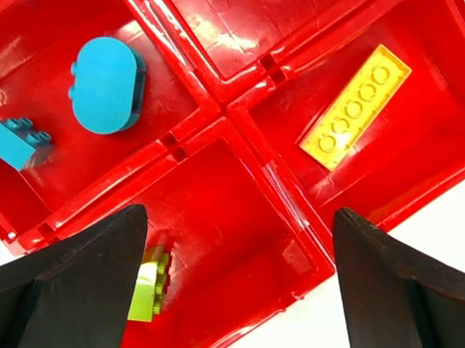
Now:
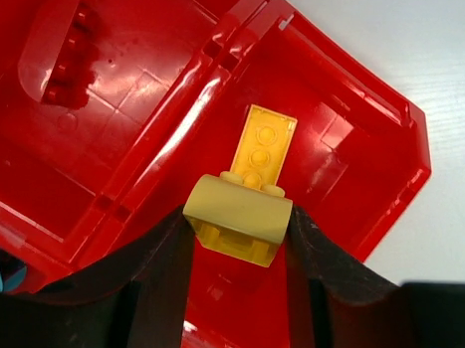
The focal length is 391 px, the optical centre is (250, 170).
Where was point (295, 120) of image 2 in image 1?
[410, 70]
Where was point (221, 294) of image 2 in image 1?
hidden
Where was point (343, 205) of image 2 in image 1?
[426, 153]
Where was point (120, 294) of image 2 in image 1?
on the gripper
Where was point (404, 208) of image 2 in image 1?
out of view
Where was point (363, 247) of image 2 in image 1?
[452, 177]
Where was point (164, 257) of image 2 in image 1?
on the gripper
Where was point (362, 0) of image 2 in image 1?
out of view
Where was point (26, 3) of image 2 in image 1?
out of view
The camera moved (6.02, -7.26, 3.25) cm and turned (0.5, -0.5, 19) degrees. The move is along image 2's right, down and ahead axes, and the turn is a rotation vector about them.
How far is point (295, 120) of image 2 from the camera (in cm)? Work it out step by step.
In image 1: (410, 70)
Lens distortion: small
With the camera's turn undone = (410, 70) rotated by (-0.5, 0.5, -19) degrees = (373, 26)
Disparity in y = 26 - 120 = -94 px
Pixels from centre = 26 - 170 = -144 px
Depth = (focal length * move down - pixels from centre * move ahead) / disparity = (391 * (-7.26) - (-144) * 3.25) / (-94) = (-2838.66 - (-468)) / (-94) = -2370.66 / (-94) = 25.2 cm
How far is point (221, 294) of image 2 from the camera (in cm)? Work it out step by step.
In image 1: hidden, so can't triangulate
Depth ~ 24.6 cm
